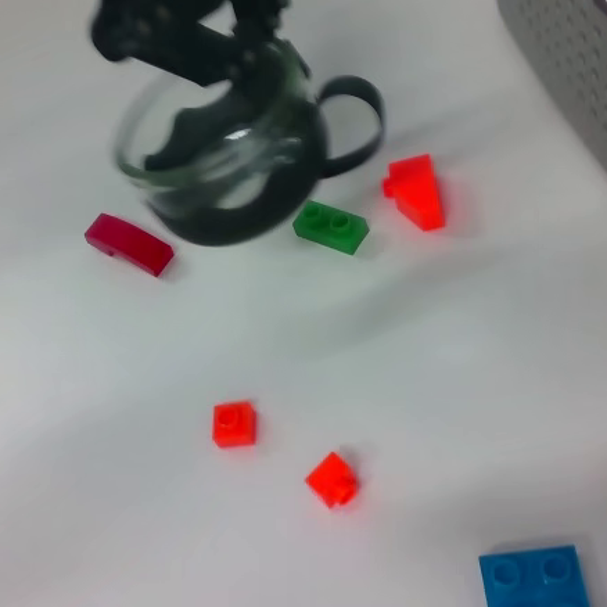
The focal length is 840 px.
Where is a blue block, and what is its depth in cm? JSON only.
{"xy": [541, 578], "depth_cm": 27.2}
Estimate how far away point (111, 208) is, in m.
0.45
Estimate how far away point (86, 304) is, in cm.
41.7
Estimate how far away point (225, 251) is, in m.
0.41
